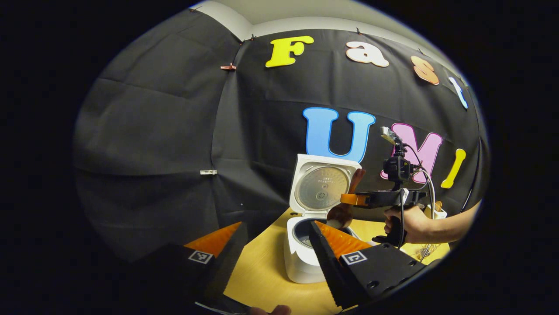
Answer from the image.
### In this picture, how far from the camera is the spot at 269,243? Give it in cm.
47.5 cm.

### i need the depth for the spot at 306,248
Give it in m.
0.308 m.

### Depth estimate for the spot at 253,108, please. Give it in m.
0.726 m.

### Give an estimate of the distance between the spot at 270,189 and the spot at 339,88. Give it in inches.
29.3 in.

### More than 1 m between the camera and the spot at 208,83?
No.

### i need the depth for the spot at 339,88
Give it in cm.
53.2 cm.

